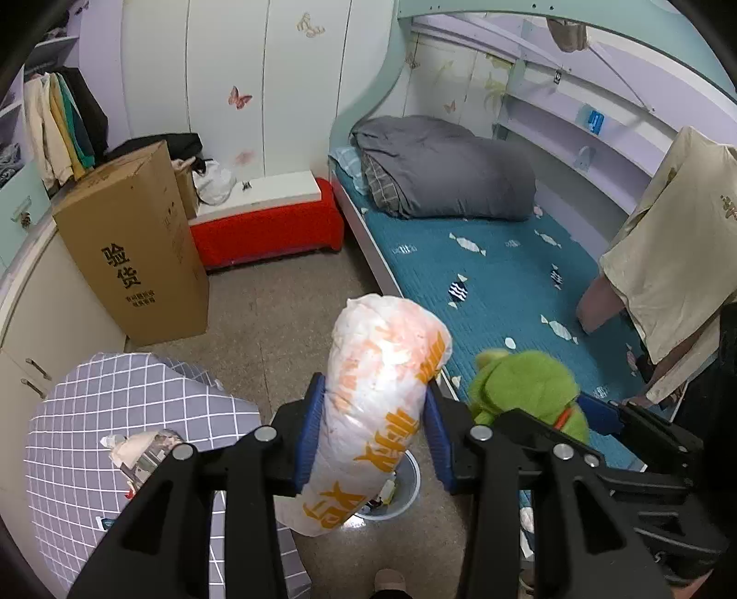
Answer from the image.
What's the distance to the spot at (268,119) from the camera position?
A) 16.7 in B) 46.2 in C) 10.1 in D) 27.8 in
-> B
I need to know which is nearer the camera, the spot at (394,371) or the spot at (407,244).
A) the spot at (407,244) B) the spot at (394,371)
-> B
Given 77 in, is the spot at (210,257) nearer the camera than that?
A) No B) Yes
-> B
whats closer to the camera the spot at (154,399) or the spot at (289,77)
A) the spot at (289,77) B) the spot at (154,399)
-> B
